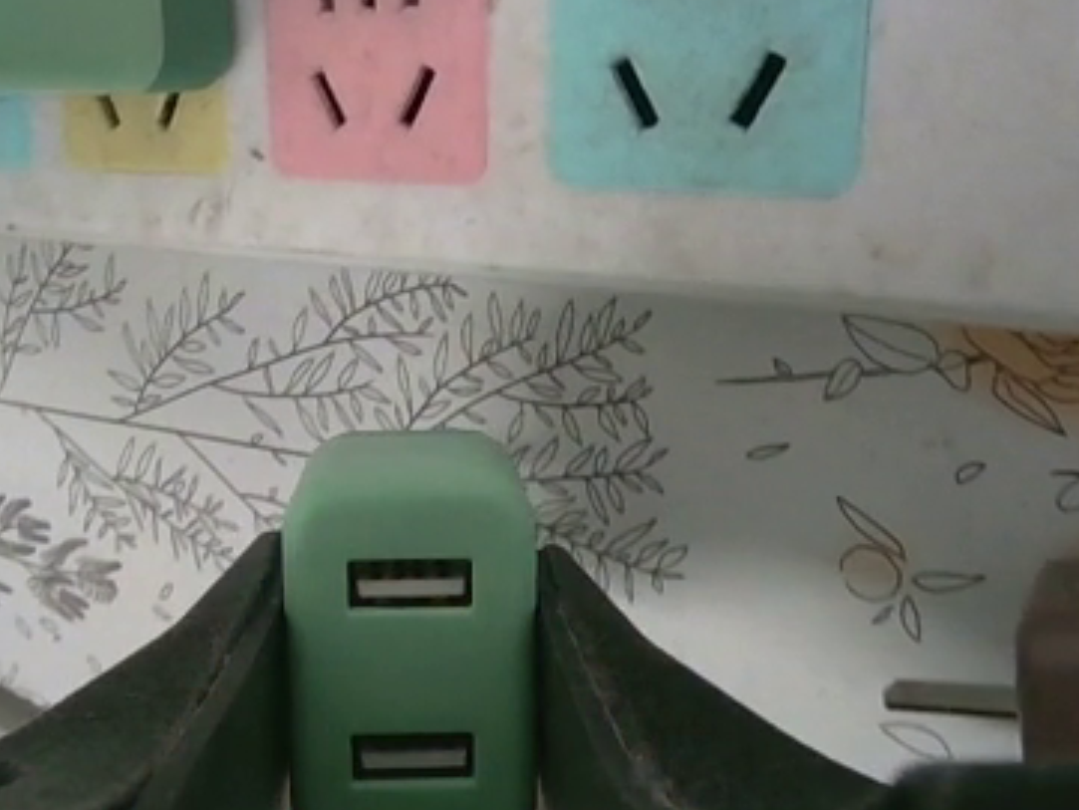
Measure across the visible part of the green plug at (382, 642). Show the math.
Physical size ≈ 2.5 cm
Edge pixels: (288, 642), (533, 642)
Size in the image = 533 − 288 = 245 px
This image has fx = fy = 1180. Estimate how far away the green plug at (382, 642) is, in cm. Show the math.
Distance = focal length × physical size / size in the image = 1180 × 2.5 / 245 = 12.0 cm
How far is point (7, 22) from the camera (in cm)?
12.4
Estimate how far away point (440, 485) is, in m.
0.119
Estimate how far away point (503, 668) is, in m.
0.120
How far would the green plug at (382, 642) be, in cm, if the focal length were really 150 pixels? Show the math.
Distance = focal length × physical size / size in the image = 150 × 2.5 / 245 = 1.5 cm
